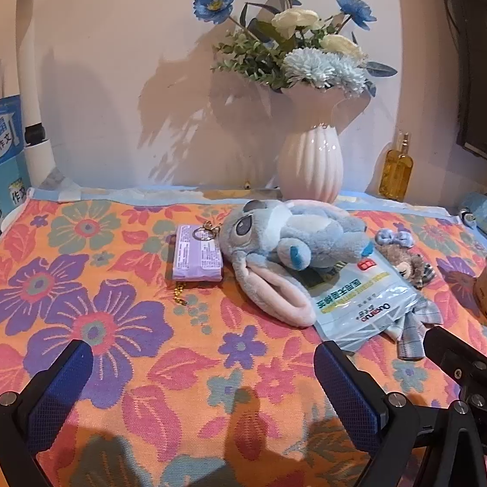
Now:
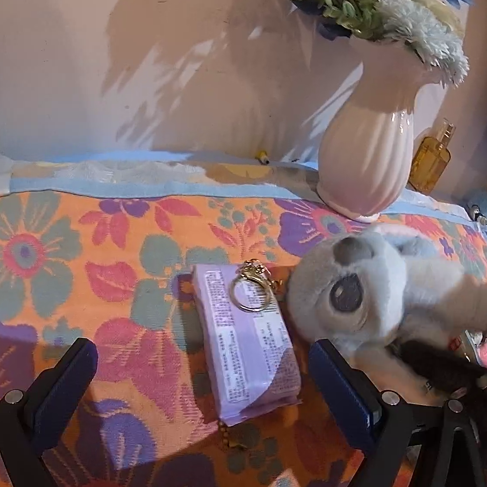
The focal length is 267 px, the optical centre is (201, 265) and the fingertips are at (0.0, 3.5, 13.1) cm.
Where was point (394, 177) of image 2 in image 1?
[322, 176]
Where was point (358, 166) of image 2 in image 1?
[294, 173]
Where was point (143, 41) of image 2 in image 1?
[161, 113]
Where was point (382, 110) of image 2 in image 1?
[304, 131]
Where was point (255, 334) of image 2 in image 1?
[200, 246]
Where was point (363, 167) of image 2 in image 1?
[296, 173]
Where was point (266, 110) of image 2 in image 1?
[246, 152]
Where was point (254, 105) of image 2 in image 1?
[237, 150]
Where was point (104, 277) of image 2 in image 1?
[131, 236]
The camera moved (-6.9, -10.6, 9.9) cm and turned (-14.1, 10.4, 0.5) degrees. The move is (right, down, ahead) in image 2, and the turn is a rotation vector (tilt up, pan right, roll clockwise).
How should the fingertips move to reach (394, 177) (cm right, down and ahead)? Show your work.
Same point in image 1: (322, 176)
Lens distortion: too large to triangulate
Depth ≈ 17.4 cm
Right of the camera ≈ 16.4 cm
Down from the camera ≈ -7.5 cm
Offset = (right, down, depth) − fingertips = (16.4, -7.5, 17.4) − (0.0, 3.5, 13.1) = (16.4, -11.0, 4.3) cm
Would closing now pinch that exact spot? no
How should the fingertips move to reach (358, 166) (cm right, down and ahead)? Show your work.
Same point in image 1: (294, 173)
Lens distortion: too large to triangulate
Depth ≈ 18.1 cm
Right of the camera ≈ 13.0 cm
Down from the camera ≈ -8.1 cm
Offset = (right, down, depth) − fingertips = (13.0, -8.1, 18.1) − (0.0, 3.5, 13.1) = (13.0, -11.6, 5.0) cm
Would closing now pinch that exact spot? no
